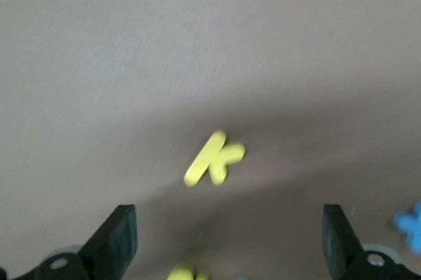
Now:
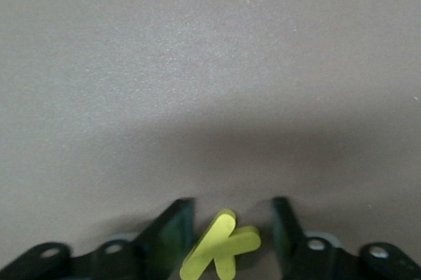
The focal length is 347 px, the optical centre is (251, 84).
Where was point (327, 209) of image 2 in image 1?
[296, 132]
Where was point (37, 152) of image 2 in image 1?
[72, 96]
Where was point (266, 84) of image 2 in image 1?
[248, 39]
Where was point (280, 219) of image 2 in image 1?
on the gripper
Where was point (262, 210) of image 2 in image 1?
[248, 135]
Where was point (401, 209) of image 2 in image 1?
[351, 131]
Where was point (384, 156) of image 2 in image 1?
[338, 92]
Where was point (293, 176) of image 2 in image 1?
[270, 109]
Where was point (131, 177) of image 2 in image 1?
[147, 114]
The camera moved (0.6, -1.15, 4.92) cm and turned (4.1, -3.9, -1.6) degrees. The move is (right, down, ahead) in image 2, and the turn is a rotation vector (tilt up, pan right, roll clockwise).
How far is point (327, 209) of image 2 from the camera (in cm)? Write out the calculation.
Match in image 1: (296, 132)
Lens distortion: small
With the camera's turn undone = (296, 132) rotated by (-4.1, 3.9, 1.6) degrees = (319, 160)
Shift in y = 160 - 209 = -49 px
Pixels from centre = 160 - 84 = 76 px
Depth = (focal length × move down - pixels from centre × move ahead) / shift = (347 × (-1.15) - 76 × 4.92) / (-49) = (-399.05 - 373.92) / (-49) = -772.97 / (-49) = 15.8 cm
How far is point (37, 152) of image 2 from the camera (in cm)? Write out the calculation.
Match in image 1: (72, 96)
Lens distortion: small
With the camera's turn undone = (72, 96) rotated by (-4.1, 3.9, 1.6) degrees = (100, 116)
Shift in x = 100 - 37 = 63 px
Pixels from centre = 100 - 251 = -151 px
Depth = (focal length × move right - pixels from centre × move ahead) / shift = (347 × 0.6 - (-151) × 4.92) / 63 = (208.2 - (-742.92)) / 63 = 951.12 / 63 = 15.1 cm
